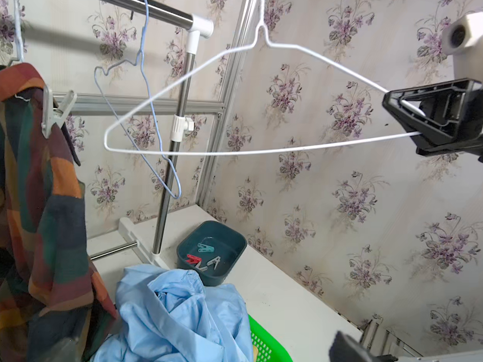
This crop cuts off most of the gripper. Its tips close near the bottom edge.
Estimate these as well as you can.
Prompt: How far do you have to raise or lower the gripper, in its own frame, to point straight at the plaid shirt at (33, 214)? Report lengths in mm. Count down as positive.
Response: 73

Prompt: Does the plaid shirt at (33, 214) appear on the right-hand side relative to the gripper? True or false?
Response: False

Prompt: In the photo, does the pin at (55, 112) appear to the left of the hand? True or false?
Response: True

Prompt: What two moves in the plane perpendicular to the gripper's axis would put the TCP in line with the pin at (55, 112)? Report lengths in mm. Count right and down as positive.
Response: -176, -40

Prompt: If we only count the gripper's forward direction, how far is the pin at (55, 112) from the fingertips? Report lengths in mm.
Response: 252

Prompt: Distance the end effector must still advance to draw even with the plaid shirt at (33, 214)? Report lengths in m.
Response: 0.23

